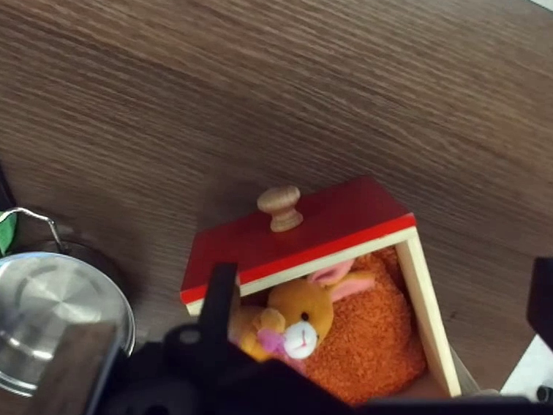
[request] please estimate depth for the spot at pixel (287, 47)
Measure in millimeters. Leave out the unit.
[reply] 303
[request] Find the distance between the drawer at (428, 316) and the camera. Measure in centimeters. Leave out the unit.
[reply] 25
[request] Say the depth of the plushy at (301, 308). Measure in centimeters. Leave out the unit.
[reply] 24
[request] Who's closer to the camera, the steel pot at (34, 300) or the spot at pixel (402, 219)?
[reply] spot at pixel (402, 219)
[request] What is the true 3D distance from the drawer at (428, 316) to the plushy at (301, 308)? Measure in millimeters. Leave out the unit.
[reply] 62
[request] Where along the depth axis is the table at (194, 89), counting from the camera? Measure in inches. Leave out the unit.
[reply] 12
